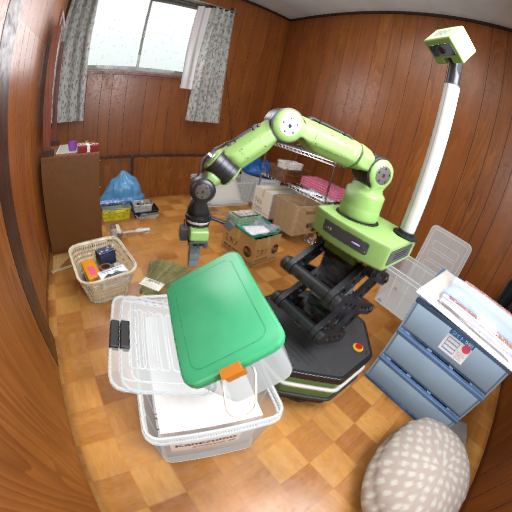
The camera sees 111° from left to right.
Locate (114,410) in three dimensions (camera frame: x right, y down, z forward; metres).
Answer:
(-0.535, 0.585, 0.778)

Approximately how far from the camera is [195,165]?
2756 millimetres

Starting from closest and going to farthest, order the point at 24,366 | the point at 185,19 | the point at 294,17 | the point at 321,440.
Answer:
the point at 24,366 < the point at 321,440 < the point at 185,19 < the point at 294,17

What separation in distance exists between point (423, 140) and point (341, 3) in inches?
62.41

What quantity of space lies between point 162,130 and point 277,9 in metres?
1.973

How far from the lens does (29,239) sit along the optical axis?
0.908m

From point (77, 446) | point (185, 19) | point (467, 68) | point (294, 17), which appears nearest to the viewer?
point (77, 446)

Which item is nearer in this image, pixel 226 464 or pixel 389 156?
pixel 226 464

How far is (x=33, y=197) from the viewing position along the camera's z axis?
41.40 inches

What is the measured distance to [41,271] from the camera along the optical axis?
1.094 meters

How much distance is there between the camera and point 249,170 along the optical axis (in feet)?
9.227

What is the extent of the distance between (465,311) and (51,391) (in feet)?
4.860

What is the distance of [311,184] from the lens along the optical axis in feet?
7.613

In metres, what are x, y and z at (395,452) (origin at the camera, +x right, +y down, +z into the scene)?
(0.469, 0.661, 0.625)

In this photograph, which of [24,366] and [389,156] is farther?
[389,156]

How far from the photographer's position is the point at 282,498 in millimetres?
617

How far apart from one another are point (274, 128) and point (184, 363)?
59.0cm

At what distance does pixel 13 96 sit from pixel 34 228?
72.3 centimetres

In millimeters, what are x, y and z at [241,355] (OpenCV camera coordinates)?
(-31, 215, 541)

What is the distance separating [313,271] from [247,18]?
113.99 inches

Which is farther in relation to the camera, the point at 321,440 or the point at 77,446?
the point at 321,440

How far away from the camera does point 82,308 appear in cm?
116.3

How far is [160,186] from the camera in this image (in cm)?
263.7
